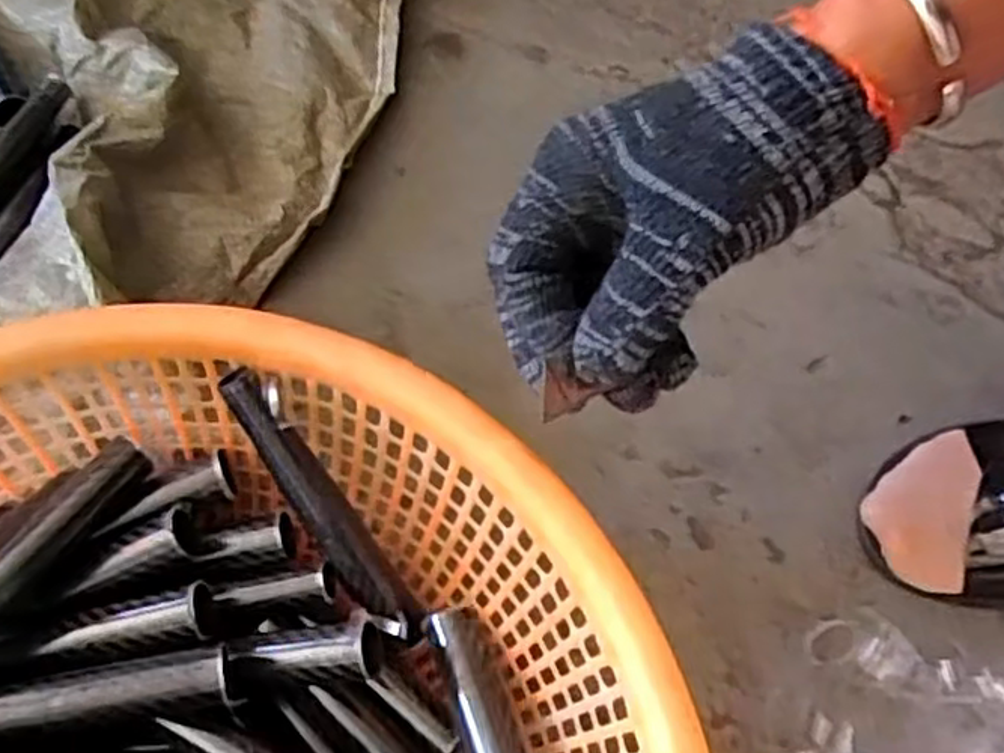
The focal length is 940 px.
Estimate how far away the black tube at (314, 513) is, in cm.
40.0
